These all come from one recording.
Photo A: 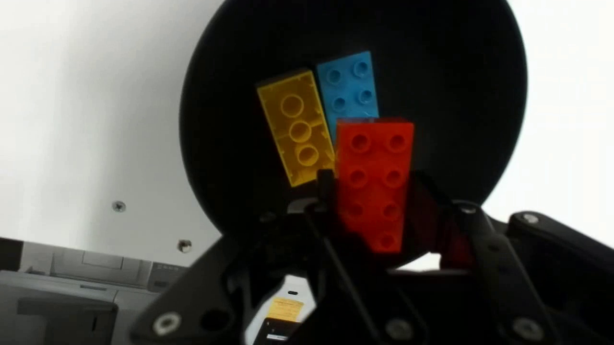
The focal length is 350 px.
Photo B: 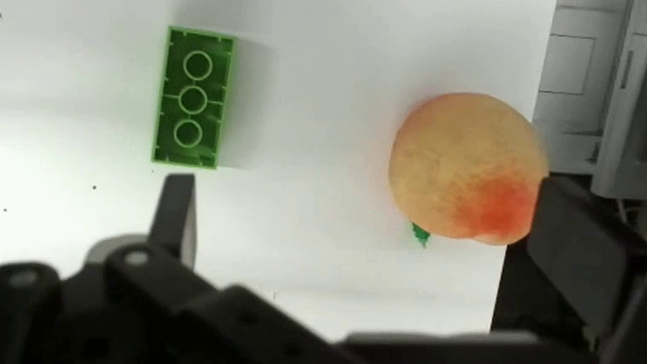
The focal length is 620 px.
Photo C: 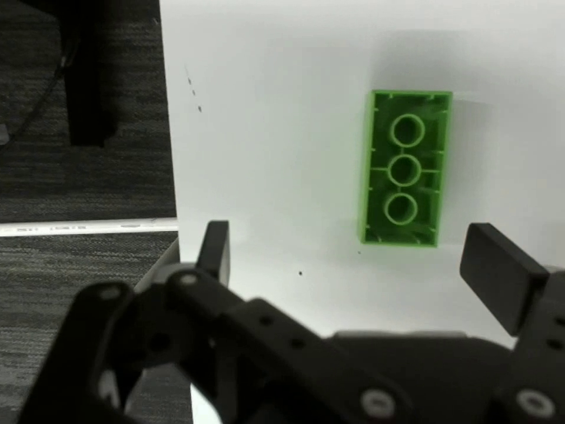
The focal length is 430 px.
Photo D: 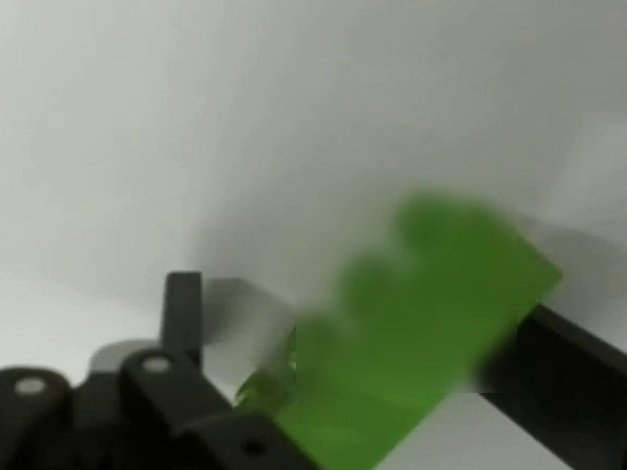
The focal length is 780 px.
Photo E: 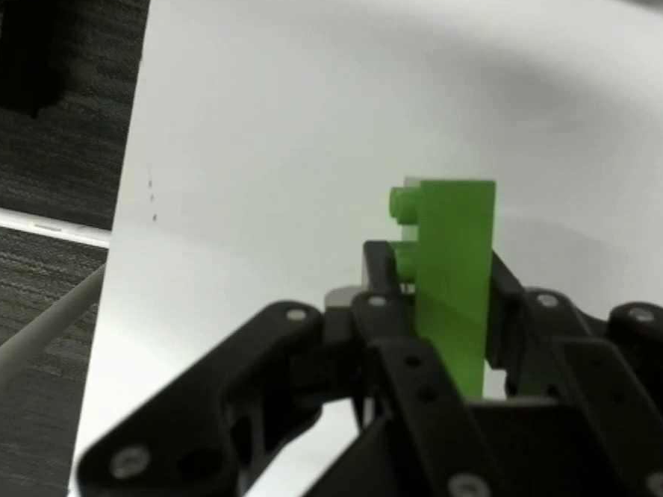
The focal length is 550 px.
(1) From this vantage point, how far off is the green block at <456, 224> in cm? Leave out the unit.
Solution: 14.5
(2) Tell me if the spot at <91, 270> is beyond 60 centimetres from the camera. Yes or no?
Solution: Yes
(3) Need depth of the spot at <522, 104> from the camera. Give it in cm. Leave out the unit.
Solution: 21.4
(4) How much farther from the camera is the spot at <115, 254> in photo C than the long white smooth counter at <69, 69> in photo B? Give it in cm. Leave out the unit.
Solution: 78.4
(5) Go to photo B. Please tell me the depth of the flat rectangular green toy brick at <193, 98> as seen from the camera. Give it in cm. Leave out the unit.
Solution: 29.2
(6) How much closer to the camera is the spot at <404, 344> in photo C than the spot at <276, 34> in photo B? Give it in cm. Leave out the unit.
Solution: 21.7
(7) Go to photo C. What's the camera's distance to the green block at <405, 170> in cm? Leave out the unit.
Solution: 18.9
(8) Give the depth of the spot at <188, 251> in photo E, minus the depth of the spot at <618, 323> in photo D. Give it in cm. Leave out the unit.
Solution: 5.3
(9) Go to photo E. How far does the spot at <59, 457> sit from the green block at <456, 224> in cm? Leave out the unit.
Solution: 122.7
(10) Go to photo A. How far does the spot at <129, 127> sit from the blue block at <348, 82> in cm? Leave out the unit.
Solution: 13.3
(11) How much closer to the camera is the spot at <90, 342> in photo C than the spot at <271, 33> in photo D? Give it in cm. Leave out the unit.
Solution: 7.5
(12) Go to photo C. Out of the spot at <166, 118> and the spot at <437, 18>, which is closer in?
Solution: spot at <437, 18>
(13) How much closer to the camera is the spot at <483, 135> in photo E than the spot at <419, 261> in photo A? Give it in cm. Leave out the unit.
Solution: 7.7
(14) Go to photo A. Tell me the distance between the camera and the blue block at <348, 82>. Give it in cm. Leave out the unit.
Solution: 19.3
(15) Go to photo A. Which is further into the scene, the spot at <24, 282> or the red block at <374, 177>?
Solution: spot at <24, 282>
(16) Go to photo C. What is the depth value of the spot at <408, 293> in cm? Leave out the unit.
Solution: 21.8
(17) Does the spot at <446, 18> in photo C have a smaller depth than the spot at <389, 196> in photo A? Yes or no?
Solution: No
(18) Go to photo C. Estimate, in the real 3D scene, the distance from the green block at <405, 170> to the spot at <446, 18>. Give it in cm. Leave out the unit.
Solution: 7.0
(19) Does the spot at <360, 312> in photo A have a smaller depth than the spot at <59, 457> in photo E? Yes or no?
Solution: Yes
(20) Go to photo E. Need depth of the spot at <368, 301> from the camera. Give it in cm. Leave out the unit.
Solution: 12.7
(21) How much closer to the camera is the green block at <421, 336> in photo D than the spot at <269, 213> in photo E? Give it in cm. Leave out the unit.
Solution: 7.5
